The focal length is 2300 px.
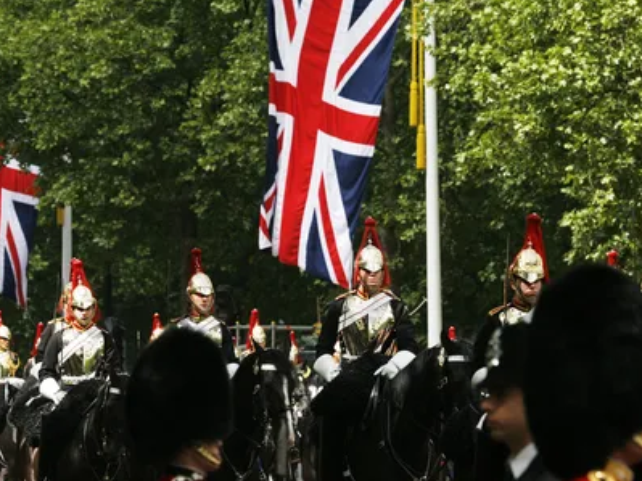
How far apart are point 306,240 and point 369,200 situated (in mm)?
22595

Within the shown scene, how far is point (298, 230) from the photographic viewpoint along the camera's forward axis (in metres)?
20.0

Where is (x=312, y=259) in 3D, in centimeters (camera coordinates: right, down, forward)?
(-7, 17, 1989)

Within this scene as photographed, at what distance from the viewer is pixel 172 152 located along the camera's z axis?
44877 mm

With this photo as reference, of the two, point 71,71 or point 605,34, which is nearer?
point 605,34

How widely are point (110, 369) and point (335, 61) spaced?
197 inches

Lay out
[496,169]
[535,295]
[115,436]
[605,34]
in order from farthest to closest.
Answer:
[496,169] → [605,34] → [115,436] → [535,295]

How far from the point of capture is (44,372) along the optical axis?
17.3 m

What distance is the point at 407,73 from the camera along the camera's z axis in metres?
43.3

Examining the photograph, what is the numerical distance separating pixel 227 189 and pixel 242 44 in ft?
11.3

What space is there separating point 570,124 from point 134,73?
17.7m

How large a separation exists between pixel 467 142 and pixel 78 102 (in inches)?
522

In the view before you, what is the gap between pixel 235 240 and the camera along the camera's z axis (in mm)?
47996

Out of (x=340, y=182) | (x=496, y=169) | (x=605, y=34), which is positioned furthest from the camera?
(x=496, y=169)

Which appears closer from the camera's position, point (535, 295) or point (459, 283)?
point (535, 295)

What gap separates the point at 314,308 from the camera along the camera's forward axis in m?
49.9

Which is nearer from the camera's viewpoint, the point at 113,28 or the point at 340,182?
the point at 340,182

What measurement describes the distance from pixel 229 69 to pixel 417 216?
5.29 metres

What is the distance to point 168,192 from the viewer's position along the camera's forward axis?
46.1 m

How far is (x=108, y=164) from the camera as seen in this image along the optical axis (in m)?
45.1

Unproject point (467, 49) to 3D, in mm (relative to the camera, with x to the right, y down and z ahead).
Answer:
(2211, -2891, 34761)

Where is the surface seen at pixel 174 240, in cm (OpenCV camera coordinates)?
(-306, 0, 4805)

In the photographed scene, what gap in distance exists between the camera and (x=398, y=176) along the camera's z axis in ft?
137
